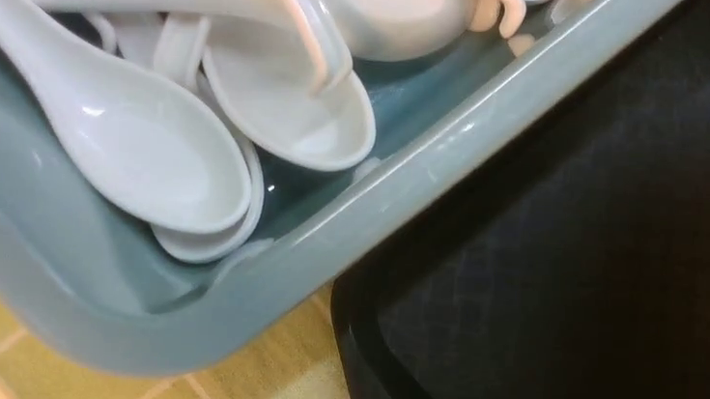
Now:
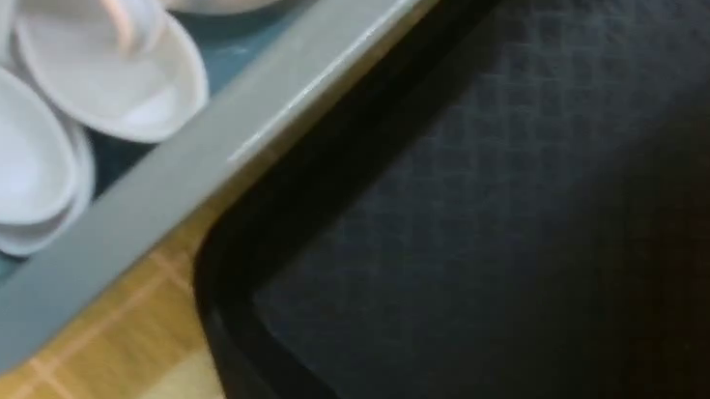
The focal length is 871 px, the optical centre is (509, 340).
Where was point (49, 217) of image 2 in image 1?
[221, 230]
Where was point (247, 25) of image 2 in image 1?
[399, 72]
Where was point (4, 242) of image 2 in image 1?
[171, 246]
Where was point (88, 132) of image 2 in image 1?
[254, 155]
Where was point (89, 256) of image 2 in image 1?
[306, 265]
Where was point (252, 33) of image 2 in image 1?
[401, 80]
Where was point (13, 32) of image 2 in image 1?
[201, 60]
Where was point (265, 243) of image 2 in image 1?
[396, 268]
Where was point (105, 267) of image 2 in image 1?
[319, 276]
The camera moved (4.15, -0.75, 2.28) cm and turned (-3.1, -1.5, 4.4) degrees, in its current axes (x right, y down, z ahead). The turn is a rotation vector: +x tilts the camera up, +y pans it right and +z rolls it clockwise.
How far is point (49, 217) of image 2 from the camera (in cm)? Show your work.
Match in image 1: (221, 230)
Lens distortion: small
With the camera's turn undone = (221, 230) rotated by (3.1, 1.5, -4.4) degrees = (235, 205)
Disparity in x = 235 - 49 = 186 px
Pixels from centre = 235 - 509 = -274 px
Depth = (focal length * move right - pixels from centre * move ahead) / disparity = (871 * 4.15 - (-274) * 2.28) / 186 = (3614.65 - (-624.72)) / 186 = 4239.37 / 186 = 22.8 cm
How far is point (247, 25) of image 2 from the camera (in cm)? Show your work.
Match in image 1: (399, 72)
Lens distortion: small
With the camera's turn undone = (399, 72) rotated by (3.1, 1.5, -4.4) degrees = (398, 29)
Disparity in x = 398 - 247 = 151 px
Pixels from centre = 398 - 509 = -111 px
Depth = (focal length * move right - pixels from centre * move ahead) / disparity = (871 * 4.15 - (-111) * 2.28) / 151 = (3614.65 - (-253.08)) / 151 = 3867.73 / 151 = 25.6 cm
